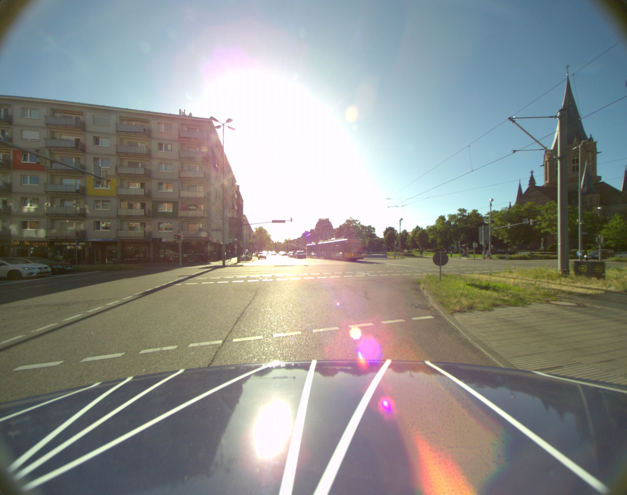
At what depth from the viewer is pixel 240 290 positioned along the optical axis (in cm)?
902

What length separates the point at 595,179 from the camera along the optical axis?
7812cm

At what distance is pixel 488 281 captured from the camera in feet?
29.7

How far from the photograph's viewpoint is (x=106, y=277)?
14.4 metres

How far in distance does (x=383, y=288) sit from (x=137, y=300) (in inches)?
355

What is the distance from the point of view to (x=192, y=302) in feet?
23.8

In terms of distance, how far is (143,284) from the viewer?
11199 millimetres

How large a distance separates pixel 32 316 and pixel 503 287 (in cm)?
1458

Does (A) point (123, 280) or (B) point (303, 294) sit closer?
(B) point (303, 294)

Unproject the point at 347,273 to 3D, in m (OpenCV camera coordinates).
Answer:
(1.99, 1.45, 13.56)

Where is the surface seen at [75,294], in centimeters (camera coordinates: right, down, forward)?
(-987, 184, 909)

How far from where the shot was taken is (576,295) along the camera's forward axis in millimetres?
6845

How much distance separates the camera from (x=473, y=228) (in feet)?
258

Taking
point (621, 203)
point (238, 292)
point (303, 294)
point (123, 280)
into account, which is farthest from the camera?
point (621, 203)

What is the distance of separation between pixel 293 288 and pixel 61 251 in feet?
126

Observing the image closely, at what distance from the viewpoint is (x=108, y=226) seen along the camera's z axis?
2952 centimetres

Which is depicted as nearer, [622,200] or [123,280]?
[123,280]

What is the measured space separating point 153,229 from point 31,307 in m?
27.1

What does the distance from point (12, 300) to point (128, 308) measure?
19.2ft

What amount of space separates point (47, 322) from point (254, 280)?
701cm

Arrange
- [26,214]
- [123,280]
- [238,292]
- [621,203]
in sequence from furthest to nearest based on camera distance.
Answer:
1. [621,203]
2. [26,214]
3. [123,280]
4. [238,292]

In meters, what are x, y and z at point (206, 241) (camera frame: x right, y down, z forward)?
(-15.98, -1.18, 32.50)
